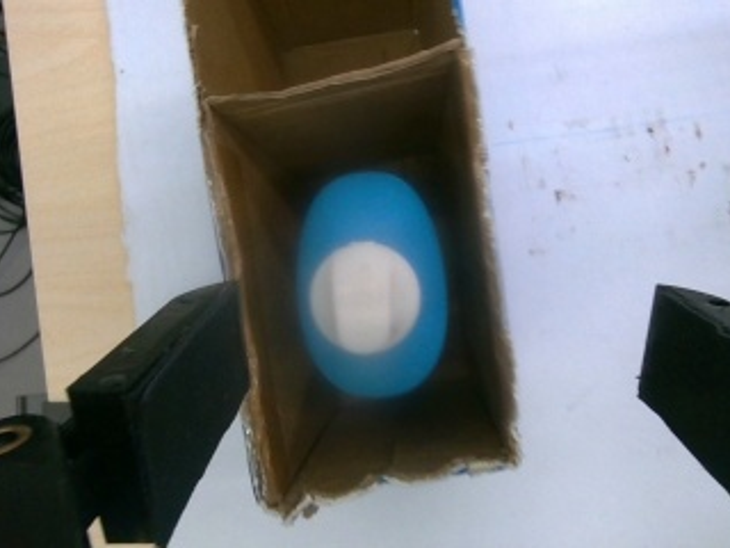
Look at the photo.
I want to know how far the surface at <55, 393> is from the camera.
about 15.3 inches
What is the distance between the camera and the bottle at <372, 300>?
about 5.4 inches
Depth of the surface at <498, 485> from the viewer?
about 13.1 inches
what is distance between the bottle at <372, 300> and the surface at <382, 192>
about 2.1 inches
